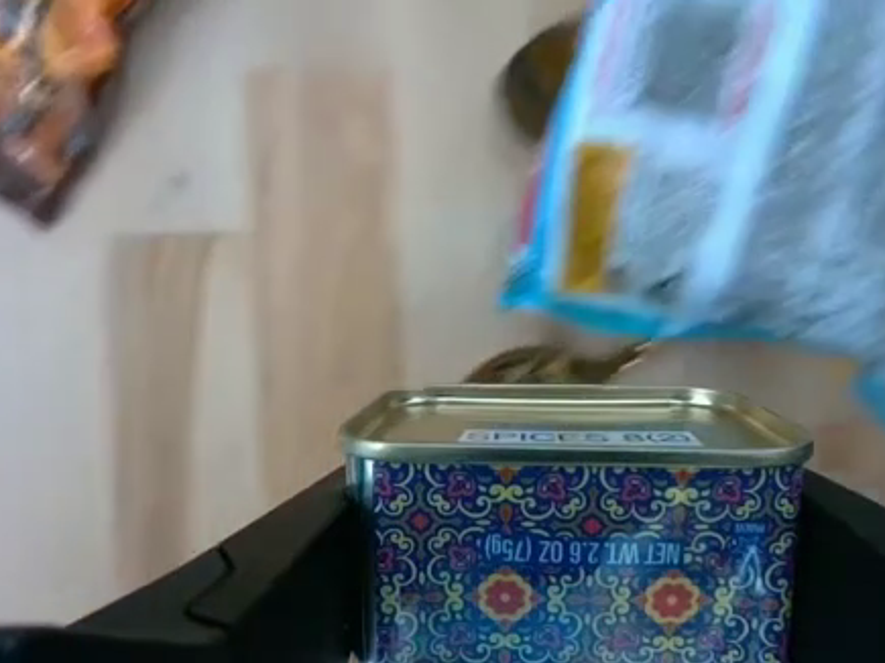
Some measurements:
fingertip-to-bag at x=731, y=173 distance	10 centimetres
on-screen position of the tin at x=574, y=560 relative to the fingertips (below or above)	below
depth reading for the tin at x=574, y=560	8 centimetres
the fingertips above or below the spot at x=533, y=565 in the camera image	above
